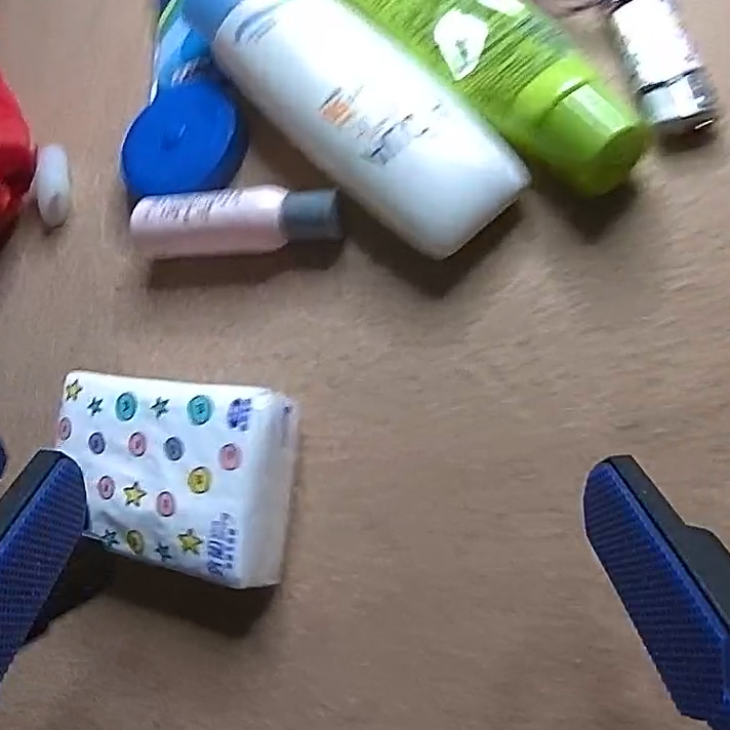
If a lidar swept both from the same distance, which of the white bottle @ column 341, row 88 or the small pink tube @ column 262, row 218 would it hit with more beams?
the white bottle
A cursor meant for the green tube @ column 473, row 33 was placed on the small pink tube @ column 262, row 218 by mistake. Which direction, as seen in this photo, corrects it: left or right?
right
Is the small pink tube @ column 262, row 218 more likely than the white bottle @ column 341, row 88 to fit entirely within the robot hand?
yes
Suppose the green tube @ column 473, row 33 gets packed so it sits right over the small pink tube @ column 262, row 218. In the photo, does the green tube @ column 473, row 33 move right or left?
left
